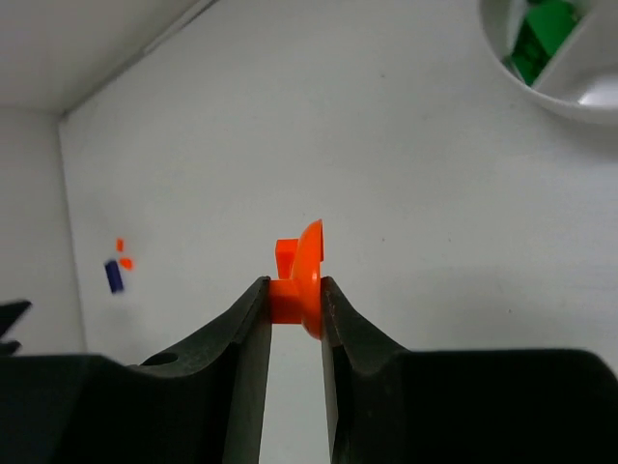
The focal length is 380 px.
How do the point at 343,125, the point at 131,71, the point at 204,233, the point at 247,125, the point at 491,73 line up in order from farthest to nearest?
the point at 131,71 > the point at 204,233 > the point at 247,125 > the point at 343,125 > the point at 491,73

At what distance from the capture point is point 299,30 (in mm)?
411

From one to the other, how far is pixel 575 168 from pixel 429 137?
11.3cm

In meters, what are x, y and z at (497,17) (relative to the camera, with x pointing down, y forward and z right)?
(-0.137, 0.239, 0.118)

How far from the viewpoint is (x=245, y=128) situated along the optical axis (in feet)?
1.565

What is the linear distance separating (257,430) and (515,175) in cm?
27.3

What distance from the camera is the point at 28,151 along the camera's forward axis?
32.93 inches

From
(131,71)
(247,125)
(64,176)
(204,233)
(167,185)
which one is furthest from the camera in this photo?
(64,176)

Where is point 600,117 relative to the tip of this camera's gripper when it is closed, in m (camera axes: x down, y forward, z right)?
(-0.086, 0.065, 0.169)

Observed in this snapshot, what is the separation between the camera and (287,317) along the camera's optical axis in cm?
13.9

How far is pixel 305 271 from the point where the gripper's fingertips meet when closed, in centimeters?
1.6

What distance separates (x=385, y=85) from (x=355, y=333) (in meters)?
0.317

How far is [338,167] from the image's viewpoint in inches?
15.56

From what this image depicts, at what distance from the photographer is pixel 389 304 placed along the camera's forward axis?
0.372 m

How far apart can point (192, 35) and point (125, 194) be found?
0.315 metres

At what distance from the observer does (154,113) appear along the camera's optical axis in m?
0.606

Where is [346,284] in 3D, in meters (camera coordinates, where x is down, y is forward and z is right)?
(0.052, 0.402, 0.037)

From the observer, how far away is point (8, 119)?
2.664 ft

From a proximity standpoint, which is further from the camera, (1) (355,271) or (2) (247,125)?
(2) (247,125)

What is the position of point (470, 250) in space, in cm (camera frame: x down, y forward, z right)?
(1.3, 32.0, 13.4)

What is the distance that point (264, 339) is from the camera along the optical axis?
123 mm

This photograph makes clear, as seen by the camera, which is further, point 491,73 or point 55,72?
point 55,72

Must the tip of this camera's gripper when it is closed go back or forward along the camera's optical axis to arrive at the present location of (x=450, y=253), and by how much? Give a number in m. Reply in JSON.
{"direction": "forward", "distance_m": 0.181}

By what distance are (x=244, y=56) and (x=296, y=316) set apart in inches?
16.54

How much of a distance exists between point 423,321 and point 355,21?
11.53 inches

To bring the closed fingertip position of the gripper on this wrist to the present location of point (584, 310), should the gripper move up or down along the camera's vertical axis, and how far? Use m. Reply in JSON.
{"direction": "down", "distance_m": 0.036}

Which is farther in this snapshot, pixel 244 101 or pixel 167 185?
pixel 167 185
